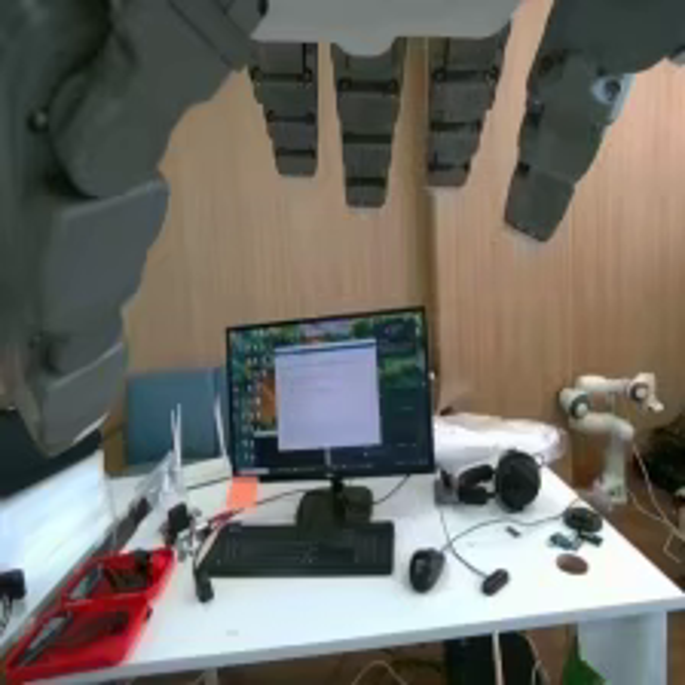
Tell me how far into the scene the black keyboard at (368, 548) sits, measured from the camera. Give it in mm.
Roughly 946 mm
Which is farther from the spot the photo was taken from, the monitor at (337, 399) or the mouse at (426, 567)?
The monitor
